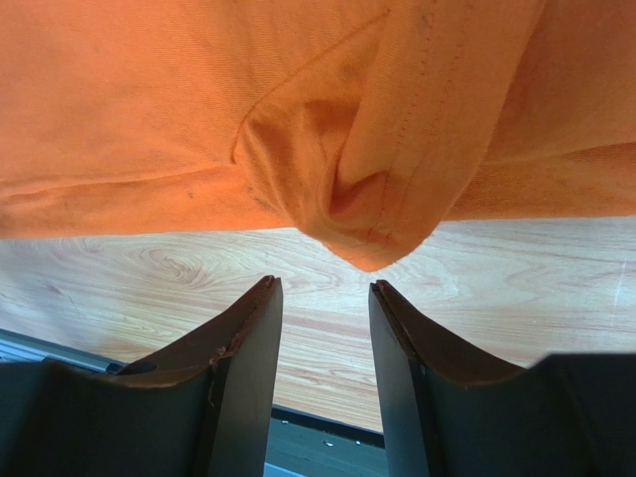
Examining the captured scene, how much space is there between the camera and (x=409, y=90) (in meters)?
0.107

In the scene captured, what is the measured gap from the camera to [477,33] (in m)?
0.097

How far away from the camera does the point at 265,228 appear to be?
7.82 inches

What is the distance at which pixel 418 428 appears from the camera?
0.217 ft

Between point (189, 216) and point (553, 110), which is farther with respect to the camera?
point (189, 216)

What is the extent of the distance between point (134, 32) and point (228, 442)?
0.457ft

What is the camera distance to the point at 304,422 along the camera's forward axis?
369 mm

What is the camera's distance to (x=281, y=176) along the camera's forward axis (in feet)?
0.481

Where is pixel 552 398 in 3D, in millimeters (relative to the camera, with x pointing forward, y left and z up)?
(33, -19, -13)

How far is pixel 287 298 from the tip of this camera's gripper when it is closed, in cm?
9.6

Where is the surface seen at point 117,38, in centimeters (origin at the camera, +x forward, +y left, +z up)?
(15.3, 7.2, 7.2)

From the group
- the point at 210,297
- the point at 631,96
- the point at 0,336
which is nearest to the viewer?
the point at 631,96

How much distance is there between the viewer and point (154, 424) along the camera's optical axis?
0.167ft

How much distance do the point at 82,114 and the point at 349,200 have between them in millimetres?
139

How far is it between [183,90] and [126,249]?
15.6 cm

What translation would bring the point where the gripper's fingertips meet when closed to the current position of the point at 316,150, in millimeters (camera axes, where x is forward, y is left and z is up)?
(-14, 2, 45)

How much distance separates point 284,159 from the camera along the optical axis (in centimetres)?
14.6

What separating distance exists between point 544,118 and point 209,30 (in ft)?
0.340

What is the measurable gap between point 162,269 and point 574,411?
0.277 meters

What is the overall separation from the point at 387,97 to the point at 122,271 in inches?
10.24

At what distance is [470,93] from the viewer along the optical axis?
0.344ft

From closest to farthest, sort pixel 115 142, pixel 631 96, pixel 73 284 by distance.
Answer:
pixel 631 96 → pixel 115 142 → pixel 73 284

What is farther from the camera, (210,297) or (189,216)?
(210,297)

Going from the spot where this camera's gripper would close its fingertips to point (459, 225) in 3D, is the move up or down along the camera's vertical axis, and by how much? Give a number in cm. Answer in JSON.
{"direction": "up", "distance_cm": 2.2}

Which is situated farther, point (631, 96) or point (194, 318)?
point (194, 318)

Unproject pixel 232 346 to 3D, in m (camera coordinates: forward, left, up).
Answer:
(0.087, 0.017, -0.022)

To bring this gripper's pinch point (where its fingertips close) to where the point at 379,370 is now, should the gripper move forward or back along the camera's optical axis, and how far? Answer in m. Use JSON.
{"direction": "back", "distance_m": 0.033}
